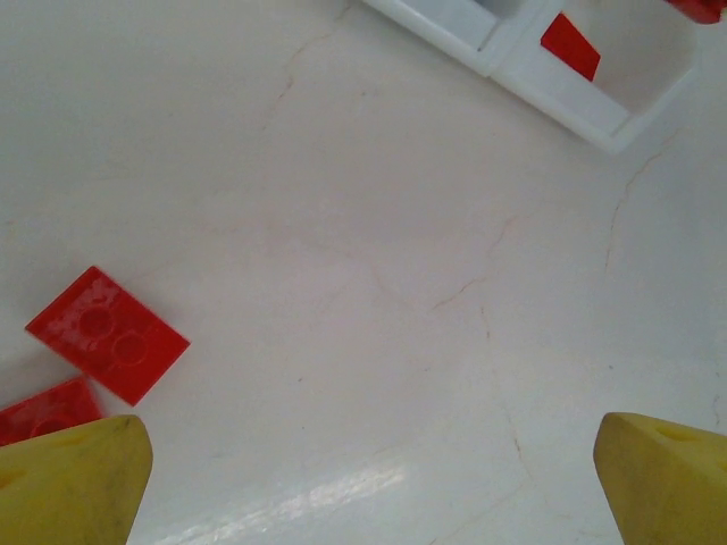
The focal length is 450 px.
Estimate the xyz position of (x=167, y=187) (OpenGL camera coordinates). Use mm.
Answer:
(-90, 39, -204)

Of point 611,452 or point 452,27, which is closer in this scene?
point 611,452

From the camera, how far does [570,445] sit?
0.307 m

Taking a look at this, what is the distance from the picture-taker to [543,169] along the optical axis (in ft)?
1.048

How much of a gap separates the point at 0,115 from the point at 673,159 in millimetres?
480

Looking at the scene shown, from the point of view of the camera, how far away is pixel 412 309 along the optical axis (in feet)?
0.849

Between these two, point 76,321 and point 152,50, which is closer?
point 76,321

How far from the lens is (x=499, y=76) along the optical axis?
0.876ft

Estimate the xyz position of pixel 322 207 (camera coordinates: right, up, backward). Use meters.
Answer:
(-0.022, 0.034, -0.238)

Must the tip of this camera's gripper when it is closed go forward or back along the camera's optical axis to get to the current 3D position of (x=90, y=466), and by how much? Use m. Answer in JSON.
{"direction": "back", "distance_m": 0.017}

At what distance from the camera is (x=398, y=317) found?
0.254 meters

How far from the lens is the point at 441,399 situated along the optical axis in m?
0.262

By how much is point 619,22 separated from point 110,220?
1.235 feet

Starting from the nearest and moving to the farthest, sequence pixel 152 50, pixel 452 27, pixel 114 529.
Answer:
1. pixel 114 529
2. pixel 152 50
3. pixel 452 27

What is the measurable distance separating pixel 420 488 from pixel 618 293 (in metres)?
0.219

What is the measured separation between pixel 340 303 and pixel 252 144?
93 mm

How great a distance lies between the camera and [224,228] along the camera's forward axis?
21.4cm

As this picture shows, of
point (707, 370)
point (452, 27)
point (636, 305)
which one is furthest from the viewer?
point (707, 370)

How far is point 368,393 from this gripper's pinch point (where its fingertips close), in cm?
15.1

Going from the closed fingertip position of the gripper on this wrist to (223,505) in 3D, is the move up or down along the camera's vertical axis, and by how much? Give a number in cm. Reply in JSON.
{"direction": "down", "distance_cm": 7.2}

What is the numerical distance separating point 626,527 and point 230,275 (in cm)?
17.9

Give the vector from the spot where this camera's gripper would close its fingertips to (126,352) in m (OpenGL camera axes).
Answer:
(-0.094, 0.004, -0.078)

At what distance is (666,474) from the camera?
0.073m

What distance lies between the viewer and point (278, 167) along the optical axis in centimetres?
23.0

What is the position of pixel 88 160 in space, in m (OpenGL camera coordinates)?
(-0.119, 0.048, -0.191)

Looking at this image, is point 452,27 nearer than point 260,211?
No

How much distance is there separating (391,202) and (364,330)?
7.5cm
